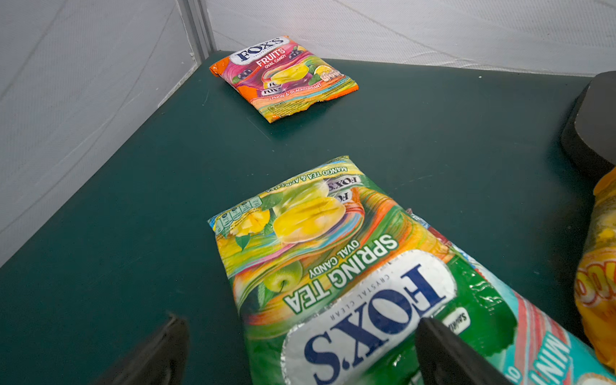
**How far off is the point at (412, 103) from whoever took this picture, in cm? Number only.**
30.2

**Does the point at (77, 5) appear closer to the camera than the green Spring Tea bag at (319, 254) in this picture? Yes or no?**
No.

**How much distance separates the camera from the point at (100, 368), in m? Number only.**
0.137

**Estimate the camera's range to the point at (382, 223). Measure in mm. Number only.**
152

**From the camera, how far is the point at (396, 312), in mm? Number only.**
115

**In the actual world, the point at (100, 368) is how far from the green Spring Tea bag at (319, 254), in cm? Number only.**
14.2

